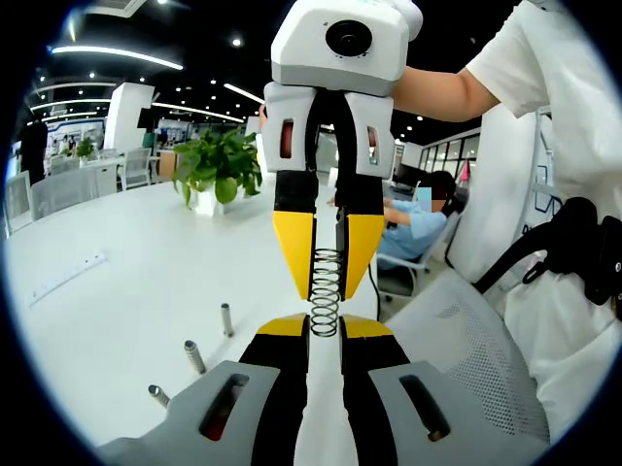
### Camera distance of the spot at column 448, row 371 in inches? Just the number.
6.2

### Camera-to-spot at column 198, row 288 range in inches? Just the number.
12.2

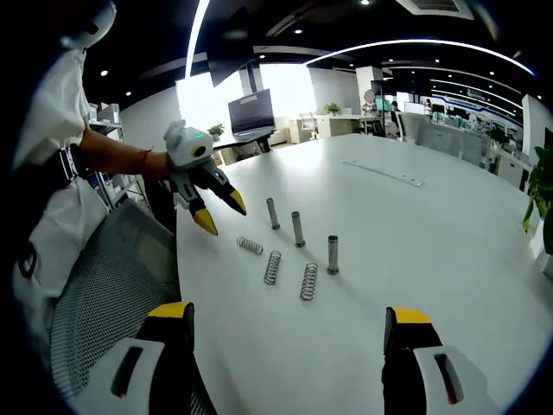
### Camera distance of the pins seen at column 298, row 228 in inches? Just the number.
10.6

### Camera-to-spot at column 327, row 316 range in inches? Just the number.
7.2

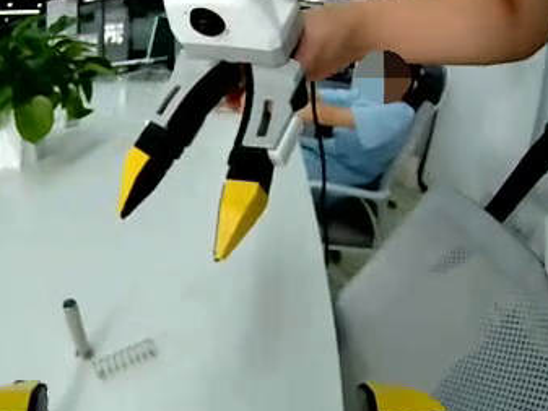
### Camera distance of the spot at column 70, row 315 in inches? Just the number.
7.9

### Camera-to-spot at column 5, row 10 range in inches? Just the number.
156.8

